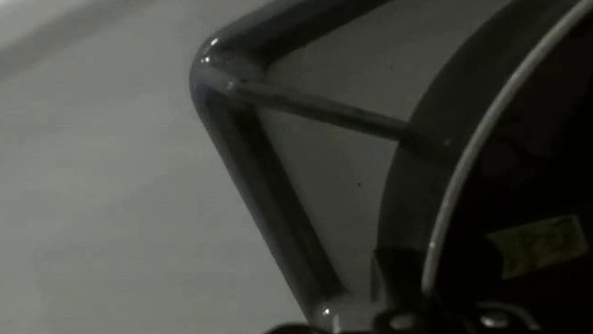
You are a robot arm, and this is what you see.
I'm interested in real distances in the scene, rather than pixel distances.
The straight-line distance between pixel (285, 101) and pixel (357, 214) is 6.4 centimeters.
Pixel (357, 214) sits 27.4 centimeters from the camera.
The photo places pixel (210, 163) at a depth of 26.3 centimeters.
